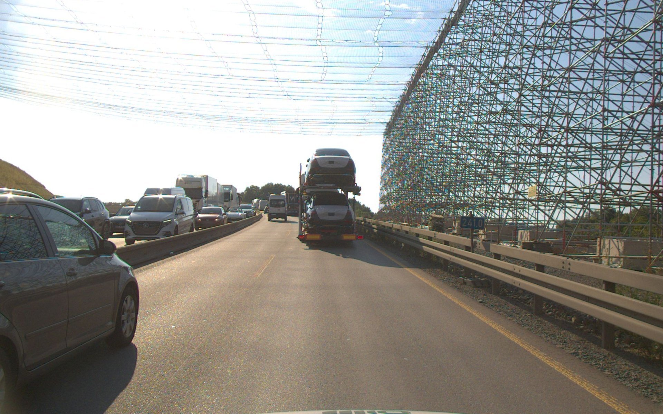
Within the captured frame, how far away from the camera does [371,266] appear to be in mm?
14752

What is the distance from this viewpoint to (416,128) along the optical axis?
57776 millimetres

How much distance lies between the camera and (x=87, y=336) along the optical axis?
16.5 feet

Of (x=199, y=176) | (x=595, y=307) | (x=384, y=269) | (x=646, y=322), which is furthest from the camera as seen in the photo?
(x=199, y=176)

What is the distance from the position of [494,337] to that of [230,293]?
4840mm

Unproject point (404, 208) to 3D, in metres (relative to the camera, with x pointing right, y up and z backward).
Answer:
(7.88, -0.51, -64.93)

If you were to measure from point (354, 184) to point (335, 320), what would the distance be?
1426 cm

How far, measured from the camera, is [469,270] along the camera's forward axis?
12.4 metres

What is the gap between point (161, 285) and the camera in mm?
10567

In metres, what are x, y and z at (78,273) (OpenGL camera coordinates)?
(-2.25, -0.58, -4.86)

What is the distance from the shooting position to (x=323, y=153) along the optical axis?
2093 cm

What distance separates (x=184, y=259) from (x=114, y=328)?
1050 cm

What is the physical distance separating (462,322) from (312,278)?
5.05 metres

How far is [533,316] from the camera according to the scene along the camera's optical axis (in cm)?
800

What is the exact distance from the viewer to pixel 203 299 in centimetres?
915

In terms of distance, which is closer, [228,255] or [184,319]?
[184,319]

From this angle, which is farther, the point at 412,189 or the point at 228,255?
the point at 412,189

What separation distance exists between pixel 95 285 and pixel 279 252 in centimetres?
1390

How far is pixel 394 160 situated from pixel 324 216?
5835 centimetres

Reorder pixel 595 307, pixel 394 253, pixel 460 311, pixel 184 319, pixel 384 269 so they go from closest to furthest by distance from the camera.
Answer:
pixel 595 307 < pixel 184 319 < pixel 460 311 < pixel 384 269 < pixel 394 253

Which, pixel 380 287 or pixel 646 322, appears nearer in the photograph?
pixel 646 322

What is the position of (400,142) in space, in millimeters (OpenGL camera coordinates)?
(8341, 7679, -73243)

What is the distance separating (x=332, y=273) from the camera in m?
13.0
